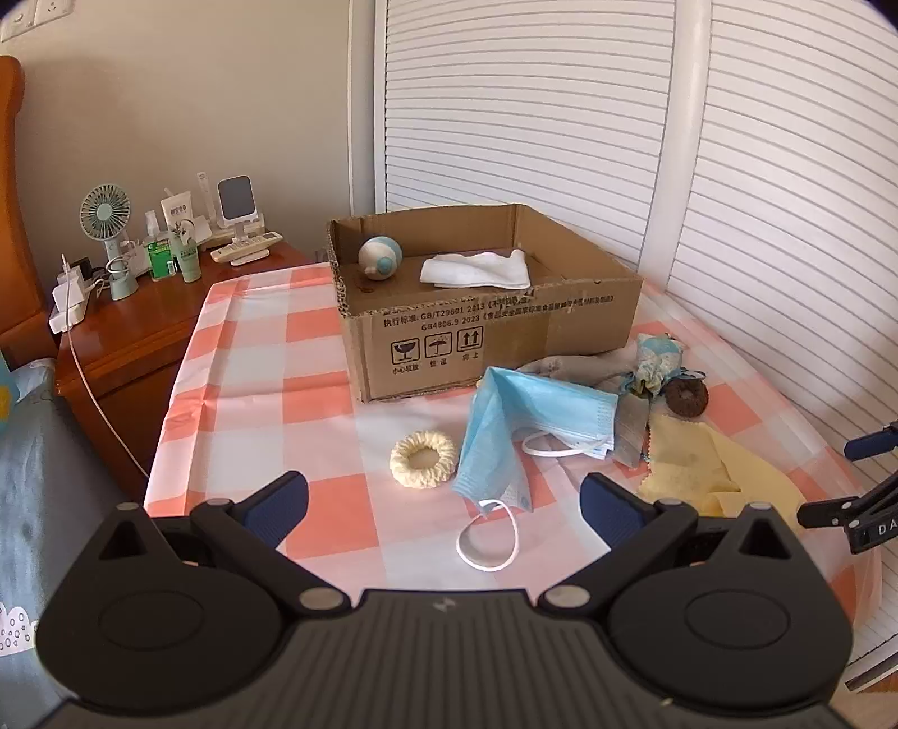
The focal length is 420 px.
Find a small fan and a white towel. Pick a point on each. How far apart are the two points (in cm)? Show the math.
Small fan: at (104, 216), depth: about 49.4 cm
White towel: at (450, 269), depth: about 41.9 cm
Difference across the image: about 60.2 cm
Depth difference = 49.4 - 41.9 = 7.5 cm
Total distance = sqrt(difference across the image^2 + depth difference^2) = sqrt(60.2^2 + 7.5^2) = 60.7 cm
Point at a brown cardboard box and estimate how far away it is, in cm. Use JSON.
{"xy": [413, 337], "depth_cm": 28.2}
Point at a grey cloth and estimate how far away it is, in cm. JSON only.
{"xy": [603, 373], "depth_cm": 30.0}
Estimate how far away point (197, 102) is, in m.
0.62
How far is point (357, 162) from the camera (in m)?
0.95
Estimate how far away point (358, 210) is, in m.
1.03
